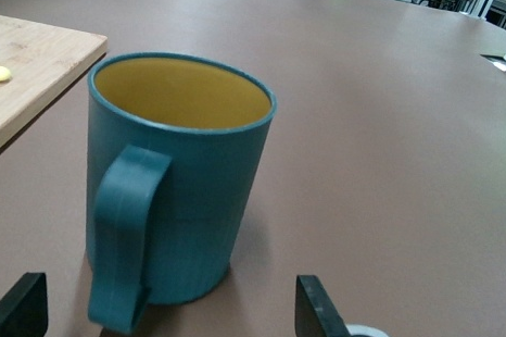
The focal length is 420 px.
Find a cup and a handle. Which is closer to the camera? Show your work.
Cup: at (178, 248), depth ≈ 17.1 cm
Handle: at (129, 183), depth ≈ 13.8 cm
Depths: 13.8 < 17.1
Closer to the camera: handle
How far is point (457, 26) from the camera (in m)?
1.115
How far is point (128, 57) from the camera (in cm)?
20.0
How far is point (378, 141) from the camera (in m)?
0.386
